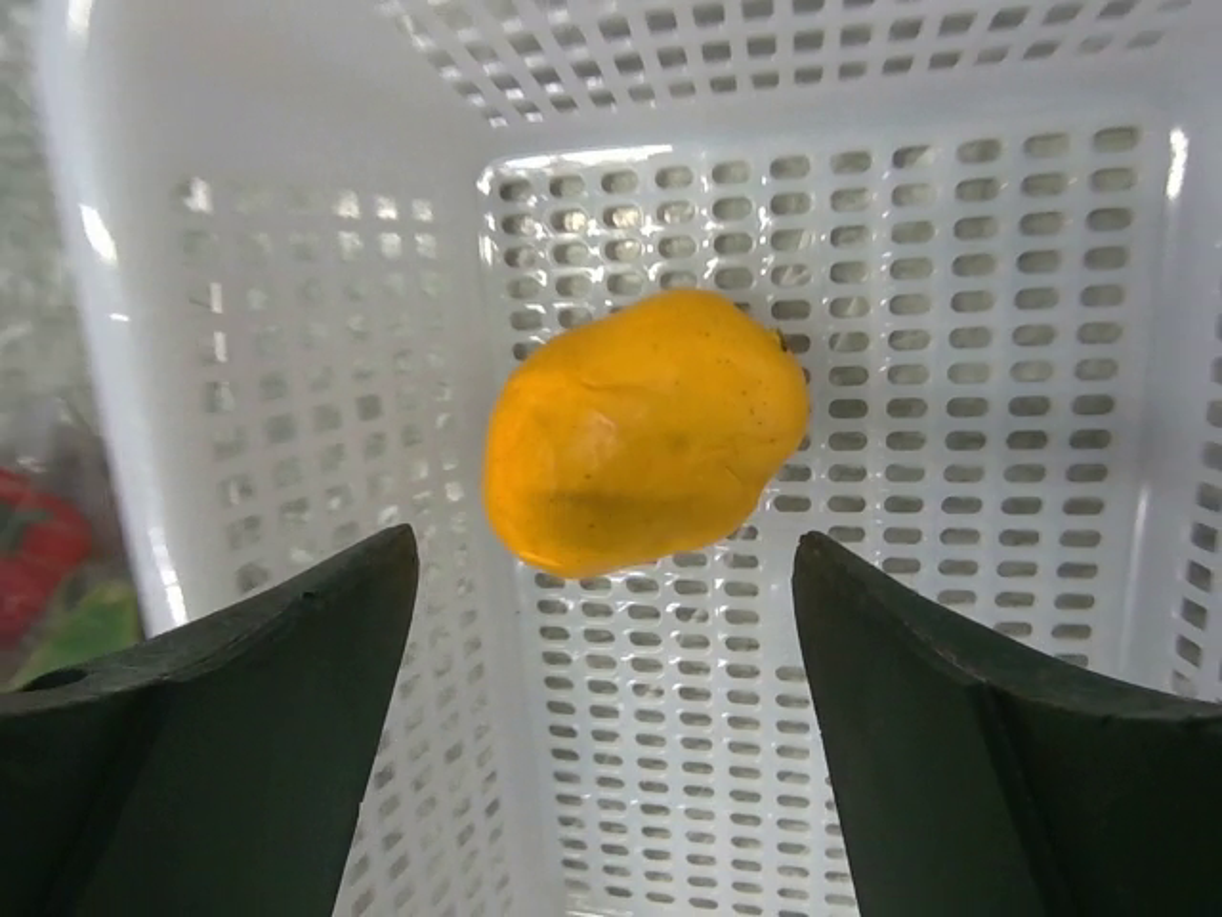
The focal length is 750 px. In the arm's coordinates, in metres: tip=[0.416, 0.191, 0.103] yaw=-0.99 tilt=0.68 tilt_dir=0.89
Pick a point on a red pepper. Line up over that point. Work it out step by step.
Red pepper: pixel (44, 533)
Spot straight below the gripper: (633, 506)
Gap right in the image ≈ -0.244 m
Gap up in the image ≈ -0.042 m
Image right, in the arm's axes = (cos(yaw), sin(yaw)) = (cos(-0.99), sin(-0.99)) = (0.549, -0.836)
Image up, in the arm's axes = (-sin(yaw), cos(yaw)) = (0.836, 0.549)
Move = gap right · image right + gap up · image up = -0.244 · (0.549, -0.836) + (-0.042) · (0.836, 0.549) = (-0.169, 0.181) m
New position = tip + move = (0.416, 0.191) + (-0.169, 0.181) = (0.247, 0.372) m
Length of the move = √((-0.169)² + 0.181²) = 0.248 m
Already lined up (within 0.02 m)? 0.248 ≥ 0.02, so no
